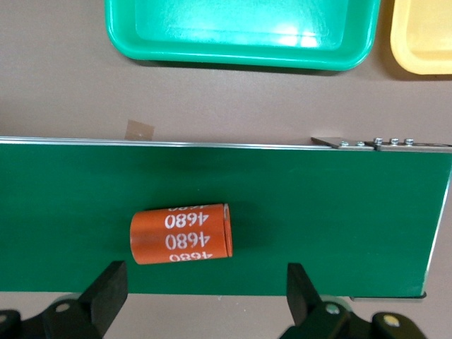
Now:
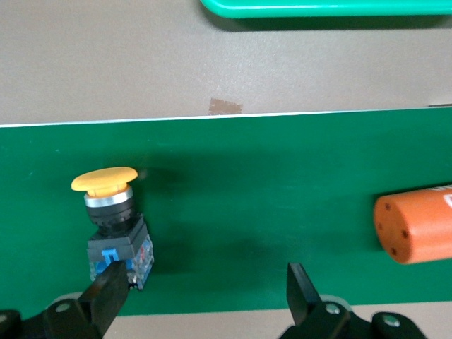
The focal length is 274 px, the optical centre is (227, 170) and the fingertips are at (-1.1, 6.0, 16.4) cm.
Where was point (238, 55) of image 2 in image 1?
[150, 86]
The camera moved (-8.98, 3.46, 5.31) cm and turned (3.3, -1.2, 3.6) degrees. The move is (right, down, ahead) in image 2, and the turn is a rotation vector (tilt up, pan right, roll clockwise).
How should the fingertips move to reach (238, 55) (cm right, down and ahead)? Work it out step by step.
In image 1: (150, 86)
Lens distortion: small
With the camera's turn undone = (150, 86) rotated by (-3.3, 1.2, -3.6) degrees = (153, 108)
Parallax in x = 153 - 238 = -85 px
Pixels from centre = 153 - 227 = -74 px
Depth = (focal length × move right - pixels from centre × move ahead) / parallax = (274 × (-8.98) - (-74) × 5.31) / (-85) = (-2460.52 - (-392.94)) / (-85) = -2067.58 / (-85) = 24.3 cm
Right of the camera = (x - centre x) × depth / focal length = (238 - 227) × 24.3 / 274 = 1.0 cm
Down from the camera = (y - centre y) × depth / focal length = (55 - 170) × 24.3 / 274 = -10.2 cm
From the fingertips = (right, down, depth) - fingertips = (1.0, -10.2, 24.3) - (-1.1, 6.0, 16.4) = (2.1, -16.2, 7.9) cm
Would closing now pinch that exact spot? no
